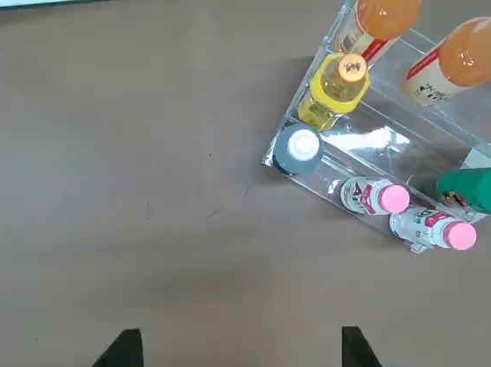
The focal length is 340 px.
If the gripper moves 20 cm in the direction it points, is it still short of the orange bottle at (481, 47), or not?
No.
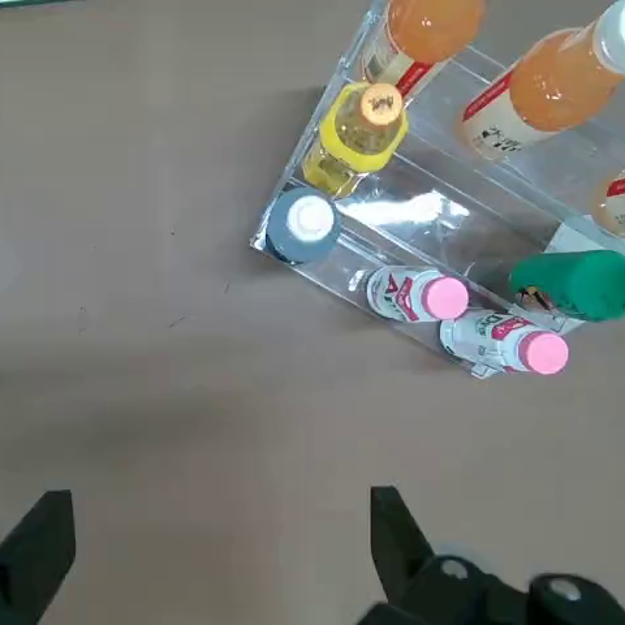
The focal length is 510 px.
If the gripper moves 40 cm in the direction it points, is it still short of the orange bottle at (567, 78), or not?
No.
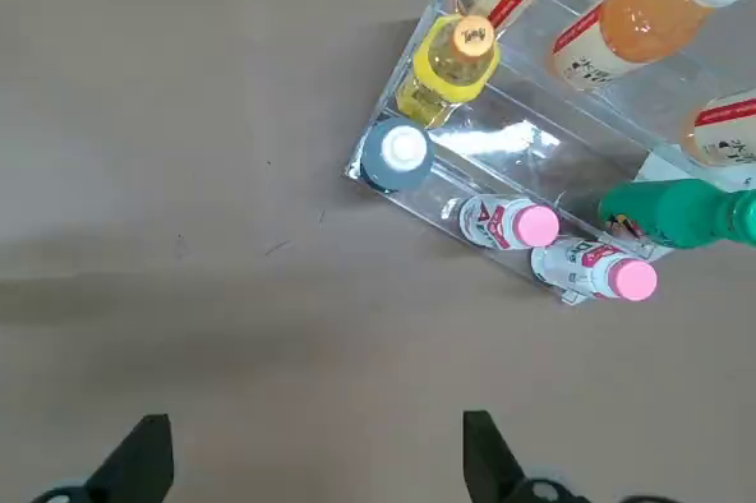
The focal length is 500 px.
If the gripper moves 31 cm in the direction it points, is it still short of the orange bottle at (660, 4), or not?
No.
